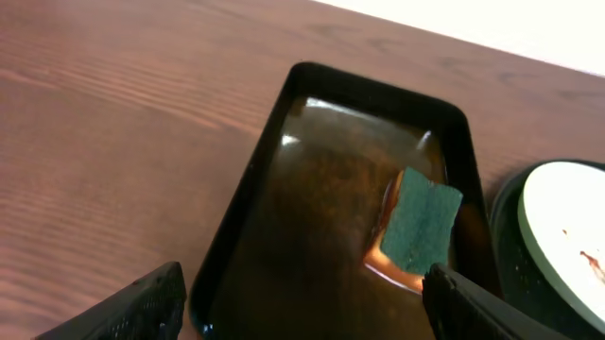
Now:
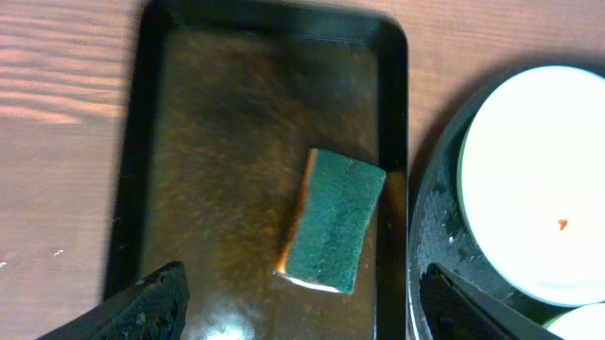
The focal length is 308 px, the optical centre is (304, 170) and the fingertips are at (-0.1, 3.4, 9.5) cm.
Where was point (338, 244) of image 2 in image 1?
[426, 240]
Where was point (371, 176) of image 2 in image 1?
[450, 193]
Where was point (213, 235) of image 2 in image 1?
[308, 224]
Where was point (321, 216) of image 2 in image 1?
[410, 215]
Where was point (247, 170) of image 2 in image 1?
[341, 184]
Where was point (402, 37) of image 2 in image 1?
[463, 116]
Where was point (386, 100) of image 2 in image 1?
[451, 157]
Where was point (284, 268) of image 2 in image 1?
[378, 247]
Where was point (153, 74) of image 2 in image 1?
[284, 111]
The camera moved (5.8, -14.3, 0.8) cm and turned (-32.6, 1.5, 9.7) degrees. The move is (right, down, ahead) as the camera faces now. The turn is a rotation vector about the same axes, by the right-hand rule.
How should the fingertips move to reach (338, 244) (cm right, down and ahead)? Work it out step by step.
In image 1: (426, 240)
Lens distortion: small
Corrected for the turn = (426, 240) rotated by (32.6, -1.5, -9.7) degrees = (418, 37)
Parallax in y = 37 − 244 = -207 px
Pixels from centre = 37 − 170 = -133 px
Depth = (focal length × move down − pixels from centre × move ahead) ÷ parallax = (308 × (-14.3) − (-133) × 0.8) ÷ (-207) = (-4404.4 − (-106.4)) ÷ (-207) = -4298 ÷ (-207) = 20.8 cm
Right of the camera = (x − centre x) × depth ÷ focal length = (338 − 304) × 20.8 ÷ 308 = 2.3 cm
Down from the camera = (y − centre y) × depth ÷ focal length = (244 − 170) × 20.8 ÷ 308 = 5.0 cm
Offset = (right, down, depth) − fingertips = (2.3, 5.0, 20.8) − (-0.1, 3.4, 9.5) = (2.4, 1.6, 11.3) cm
If I closed now, would that point be between the fingertips? no
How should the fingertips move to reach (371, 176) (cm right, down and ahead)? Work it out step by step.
In image 1: (450, 193)
Lens distortion: small
Corrected for the turn = (450, 193) rotated by (32.6, -1.5, -9.7) degrees = (448, -25)
Parallax in y = -25 − 176 = -201 px
Pixels from centre = -25 − 170 = -195 px
Depth = (focal length × move down − pixels from centre × move ahead) ÷ parallax = (308 × (-14.3) − (-195) × 0.8) ÷ (-201) = (-4404.4 − (-156)) ÷ (-201) = -4248.4 ÷ (-201) = 21.1 cm
Right of the camera = (x − centre x) × depth ÷ focal length = (371 − 304) × 21.1 ÷ 308 = 4.6 cm
Down from the camera = (y − centre y) × depth ÷ focal length = (176 − 170) × 21.1 ÷ 308 = 0.4 cm
Offset = (right, down, depth) − fingertips = (4.6, 0.4, 21.1) − (-0.1, 3.4, 9.5) = (4.7, -3.0, 11.6) cm
If I closed now, would that point be between the fingertips? no
